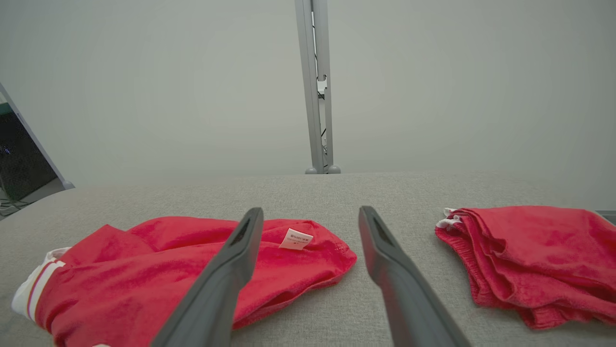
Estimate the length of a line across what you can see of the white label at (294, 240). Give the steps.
Real size ≈ 2.5 cm
Opposite edges: (284, 237), (306, 245)
Size in pixels = √((306 − 284)² + (245 − 237)²) = 23 px
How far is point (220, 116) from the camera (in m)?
0.70
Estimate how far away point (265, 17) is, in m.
0.56
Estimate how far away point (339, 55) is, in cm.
59.1
